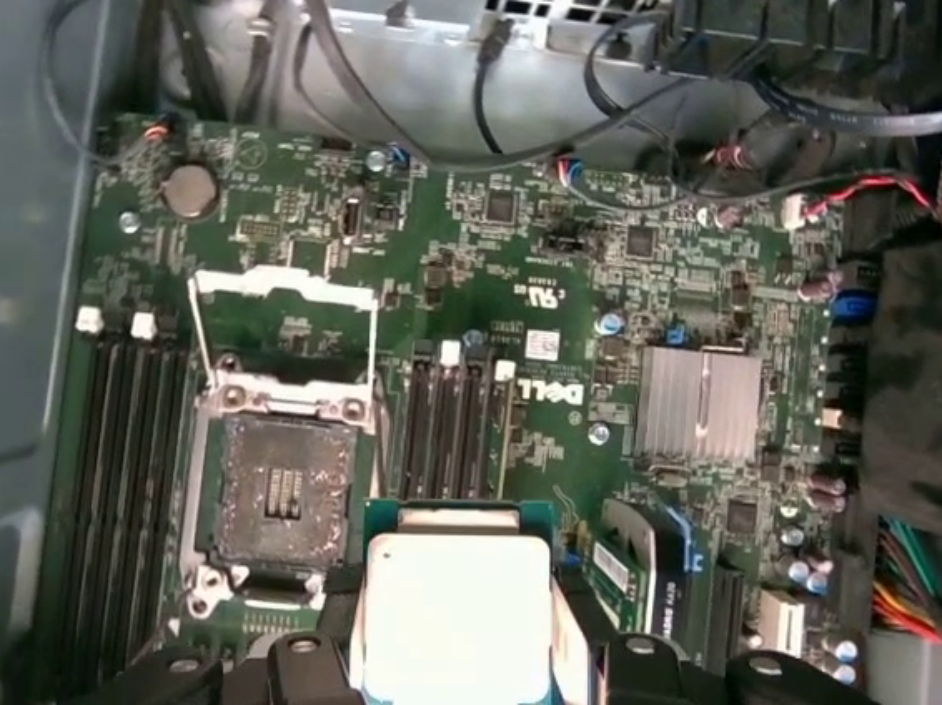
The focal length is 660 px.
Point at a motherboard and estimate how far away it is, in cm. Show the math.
Location: (325, 325)
Opposite edges: (61, 405), (823, 387)
Size in pixels = √((823 − 61)² + (405 − 387)²) = 762 px
Actual size ≈ 30.4 cm
Depth = focal length × actual size ÷ size in pixels = 660 × 30.4 ÷ 762 = 26.3 cm
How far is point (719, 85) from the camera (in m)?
0.267
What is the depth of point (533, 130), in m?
0.283
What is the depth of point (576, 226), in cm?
26.7
